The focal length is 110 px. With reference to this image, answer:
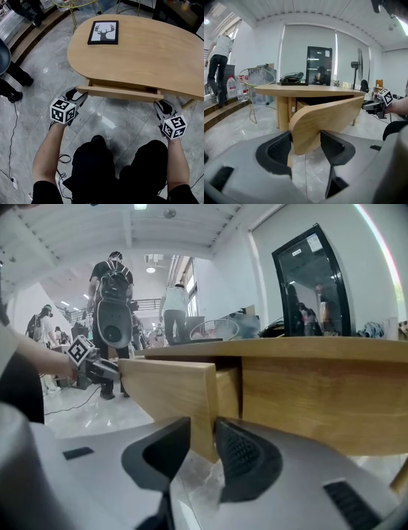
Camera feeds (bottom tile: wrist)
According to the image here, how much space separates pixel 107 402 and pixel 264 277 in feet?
9.017

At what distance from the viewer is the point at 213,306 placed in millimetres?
2769

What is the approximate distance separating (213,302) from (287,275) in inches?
98.85

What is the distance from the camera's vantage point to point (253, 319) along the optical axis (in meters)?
1.493

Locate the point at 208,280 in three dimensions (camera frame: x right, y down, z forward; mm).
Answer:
(114, -2462, 2741)

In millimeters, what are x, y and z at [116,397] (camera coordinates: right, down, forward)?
(-976, 354, 1070)

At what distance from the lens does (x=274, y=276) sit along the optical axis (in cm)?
124.4

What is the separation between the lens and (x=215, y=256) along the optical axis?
2.132m

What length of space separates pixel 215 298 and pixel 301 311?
2.582m

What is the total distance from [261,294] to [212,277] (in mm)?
1723

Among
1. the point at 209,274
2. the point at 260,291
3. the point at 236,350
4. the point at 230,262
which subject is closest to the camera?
the point at 236,350

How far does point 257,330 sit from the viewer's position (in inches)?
60.84

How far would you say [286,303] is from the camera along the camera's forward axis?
545 millimetres

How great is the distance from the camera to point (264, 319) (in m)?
1.567

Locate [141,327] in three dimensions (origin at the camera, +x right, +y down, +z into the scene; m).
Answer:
(-2.262, -1.386, 3.642)

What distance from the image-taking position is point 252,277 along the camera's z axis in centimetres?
144.2

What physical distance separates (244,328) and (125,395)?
1.680m

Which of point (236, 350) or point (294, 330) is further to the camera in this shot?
point (294, 330)

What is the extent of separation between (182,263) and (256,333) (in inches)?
233.76

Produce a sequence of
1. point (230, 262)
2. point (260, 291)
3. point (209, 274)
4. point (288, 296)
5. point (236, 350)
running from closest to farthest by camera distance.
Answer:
point (236, 350)
point (288, 296)
point (260, 291)
point (230, 262)
point (209, 274)

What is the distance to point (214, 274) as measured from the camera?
7.748ft

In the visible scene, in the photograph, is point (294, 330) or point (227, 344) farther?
point (294, 330)

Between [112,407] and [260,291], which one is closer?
[112,407]
